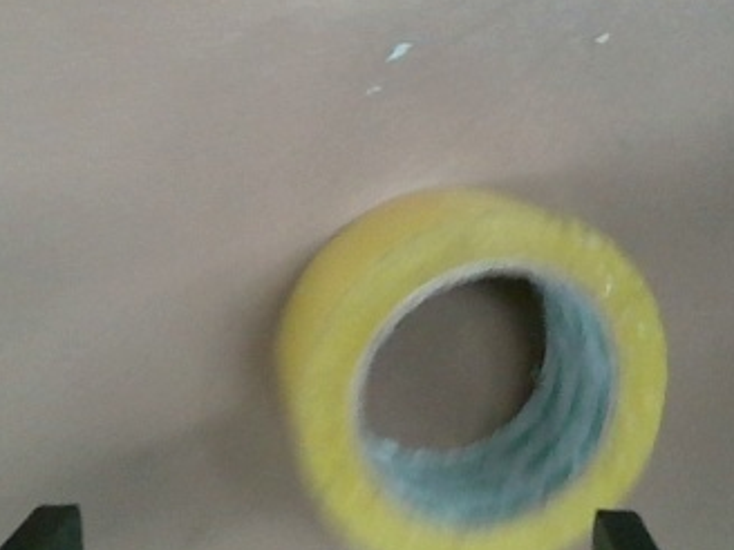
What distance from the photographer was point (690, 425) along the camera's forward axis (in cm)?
30.8

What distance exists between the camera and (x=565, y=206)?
281 mm

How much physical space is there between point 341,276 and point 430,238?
0.089ft

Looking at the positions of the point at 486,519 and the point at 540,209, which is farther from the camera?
the point at 540,209

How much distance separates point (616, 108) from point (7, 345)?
0.201m

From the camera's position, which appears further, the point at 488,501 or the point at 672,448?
the point at 672,448

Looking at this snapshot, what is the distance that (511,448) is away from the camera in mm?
274

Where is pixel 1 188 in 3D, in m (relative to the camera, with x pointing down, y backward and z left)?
(-0.024, -0.246, 0.103)

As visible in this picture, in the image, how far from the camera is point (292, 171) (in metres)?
0.262

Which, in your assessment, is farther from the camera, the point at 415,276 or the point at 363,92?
the point at 363,92

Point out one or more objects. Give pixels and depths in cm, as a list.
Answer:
- tape [323, 383]: 22.6 cm

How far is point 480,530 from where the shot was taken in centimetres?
25.0

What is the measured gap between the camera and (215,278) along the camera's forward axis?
0.866 ft

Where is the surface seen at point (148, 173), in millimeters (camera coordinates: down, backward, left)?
(-30, -254, 63)

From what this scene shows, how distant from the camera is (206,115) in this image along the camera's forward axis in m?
0.253

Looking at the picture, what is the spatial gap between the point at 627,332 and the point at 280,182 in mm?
110

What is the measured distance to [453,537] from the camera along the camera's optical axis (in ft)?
0.815

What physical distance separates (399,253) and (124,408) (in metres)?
0.103
